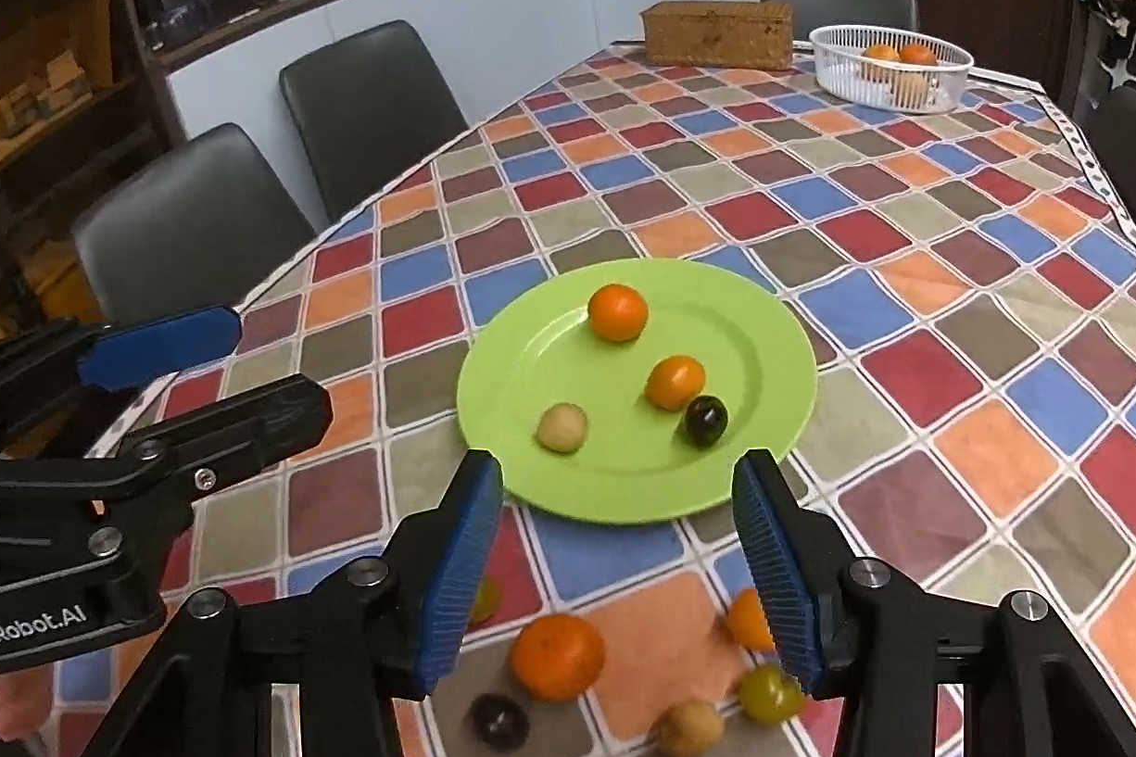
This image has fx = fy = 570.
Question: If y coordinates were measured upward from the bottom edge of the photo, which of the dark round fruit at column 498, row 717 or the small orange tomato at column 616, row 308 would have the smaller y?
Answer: the dark round fruit

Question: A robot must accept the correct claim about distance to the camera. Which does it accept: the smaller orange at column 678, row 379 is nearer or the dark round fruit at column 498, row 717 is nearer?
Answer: the dark round fruit is nearer

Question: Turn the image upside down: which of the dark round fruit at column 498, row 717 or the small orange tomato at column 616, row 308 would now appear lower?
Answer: the small orange tomato

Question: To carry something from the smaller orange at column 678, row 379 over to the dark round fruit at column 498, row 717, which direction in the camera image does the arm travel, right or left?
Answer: left

